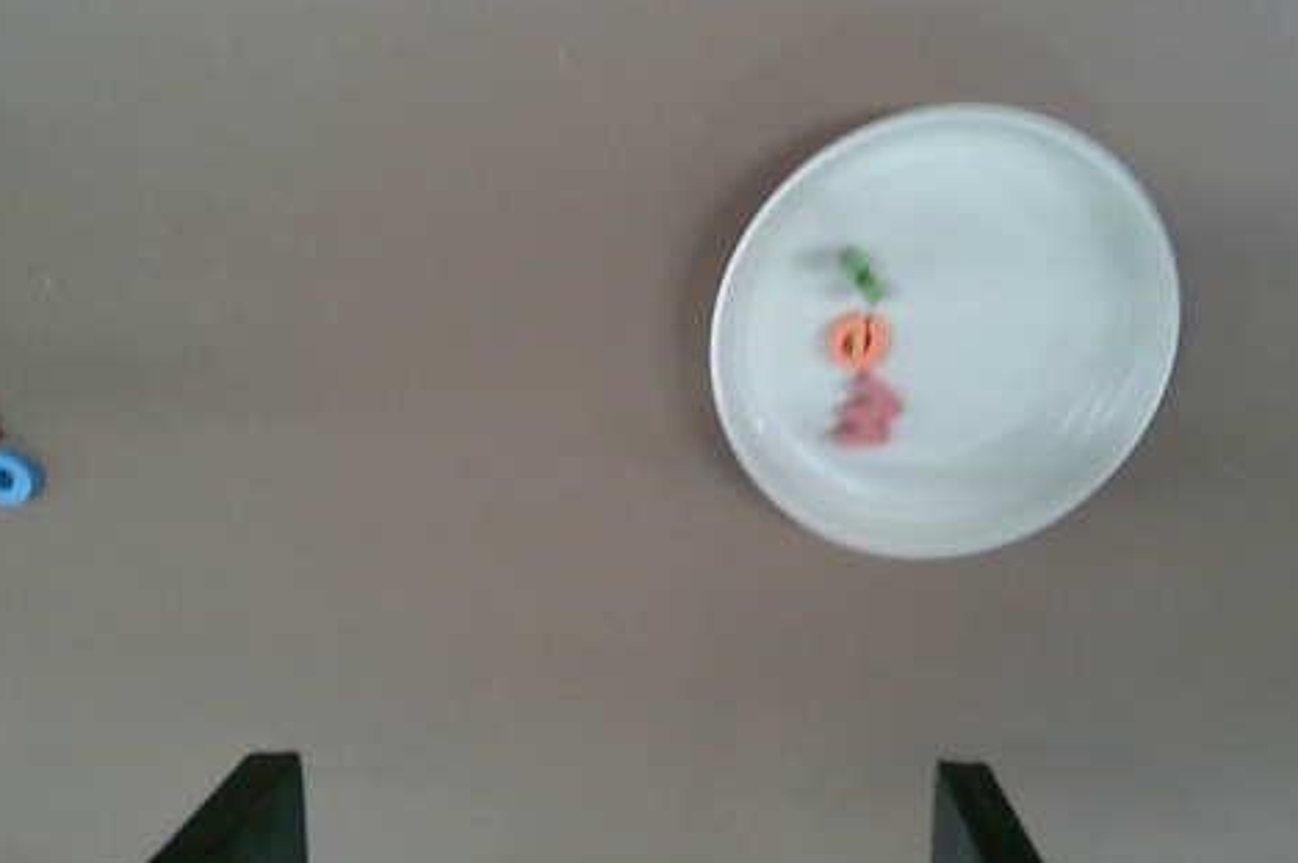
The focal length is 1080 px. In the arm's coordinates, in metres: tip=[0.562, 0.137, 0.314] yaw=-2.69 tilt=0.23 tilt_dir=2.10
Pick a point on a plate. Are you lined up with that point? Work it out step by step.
Plate: at (1053, 338)
Where the gripper would land: (650, 285)
Error right in the image: about 0.177 m
Error up in the image: about -0.026 m
Image right, in the arm's axes = (cos(yaw), sin(yaw)) = (cos(-2.69), sin(-2.69)) = (-0.900, -0.436)
Image up, in the arm's axes = (-sin(yaw), cos(yaw)) = (0.436, -0.900)
Move = error right * image right + error up * image up = 0.177 * (-0.900, -0.436) + (-0.026) * (0.436, -0.900) = (-0.171, -0.054) m
New position = tip + move = (0.562, 0.137) + (-0.171, -0.054) = (0.391, 0.083) m
Length of the move = sqrt((-0.171)^2 + (-0.054)^2) = 0.179 m
Lined up (within 0.02 m)? 0.179 >= 0.02, so no
